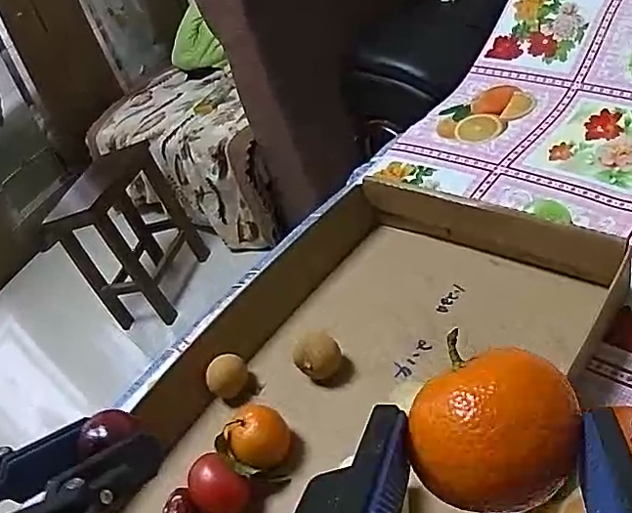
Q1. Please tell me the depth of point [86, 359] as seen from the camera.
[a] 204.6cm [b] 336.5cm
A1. [a]

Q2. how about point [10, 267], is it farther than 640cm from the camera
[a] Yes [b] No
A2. [b]

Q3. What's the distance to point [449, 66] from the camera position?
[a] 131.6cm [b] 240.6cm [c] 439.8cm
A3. [a]

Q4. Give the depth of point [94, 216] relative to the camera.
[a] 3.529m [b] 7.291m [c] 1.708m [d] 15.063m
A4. [c]

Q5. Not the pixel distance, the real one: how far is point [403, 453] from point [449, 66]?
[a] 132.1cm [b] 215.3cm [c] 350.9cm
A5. [a]

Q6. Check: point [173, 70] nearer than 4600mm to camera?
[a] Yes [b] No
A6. [a]

